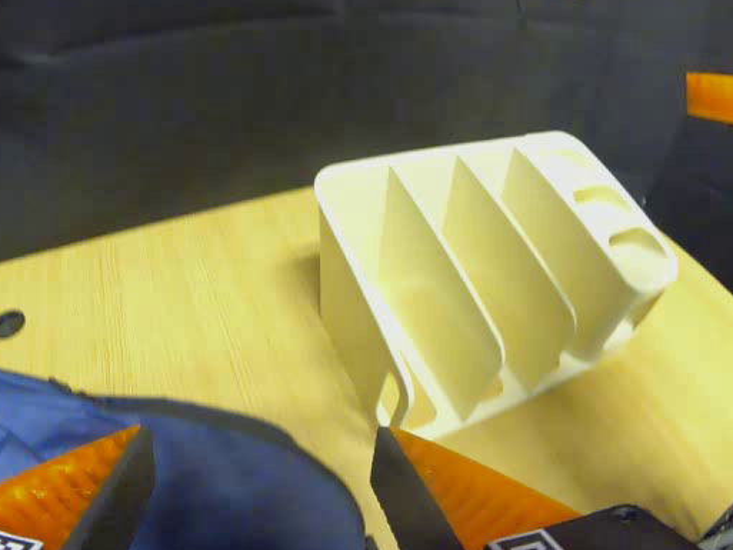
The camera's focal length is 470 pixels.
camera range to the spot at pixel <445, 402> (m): 0.46
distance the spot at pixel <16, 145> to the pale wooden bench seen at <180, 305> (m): 0.33
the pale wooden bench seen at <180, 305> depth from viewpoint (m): 0.55
